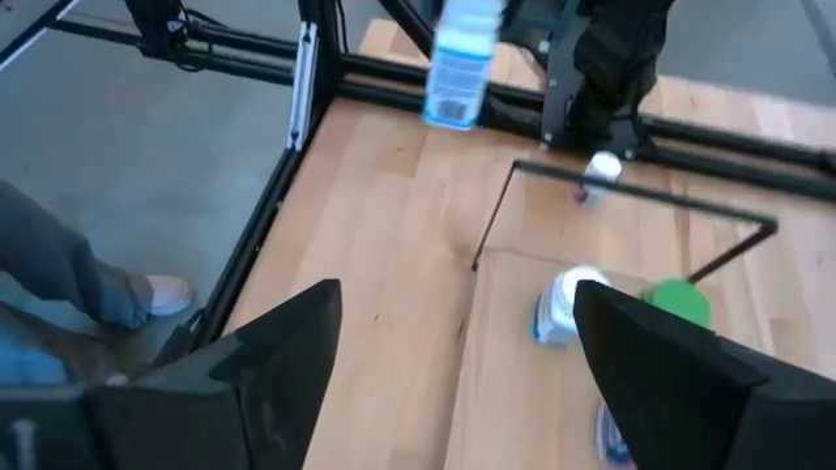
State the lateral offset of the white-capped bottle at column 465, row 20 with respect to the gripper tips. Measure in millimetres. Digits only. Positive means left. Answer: -19
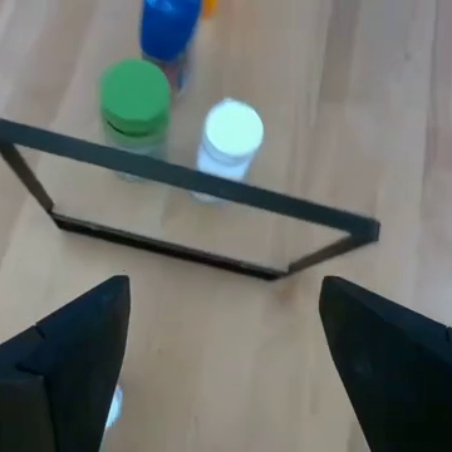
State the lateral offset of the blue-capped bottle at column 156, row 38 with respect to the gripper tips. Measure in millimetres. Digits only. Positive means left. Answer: 32
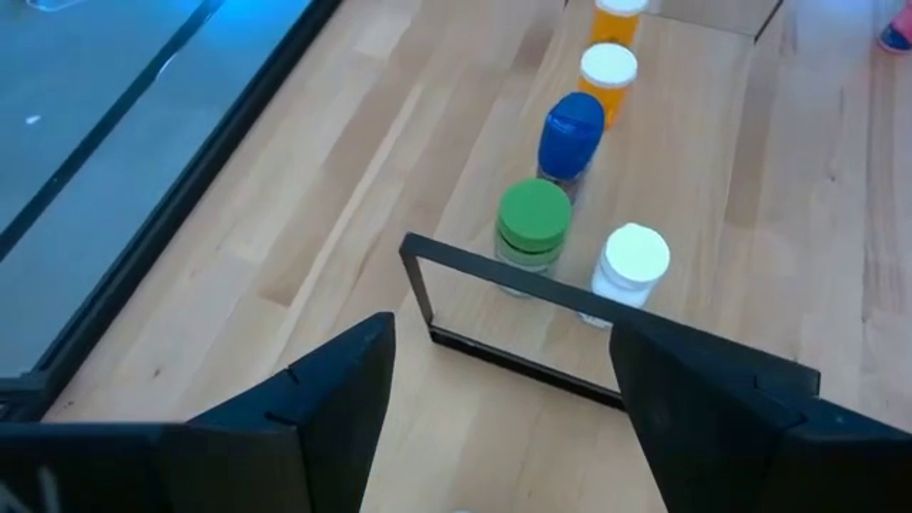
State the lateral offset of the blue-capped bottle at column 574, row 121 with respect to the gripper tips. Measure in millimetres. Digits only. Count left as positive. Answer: -68
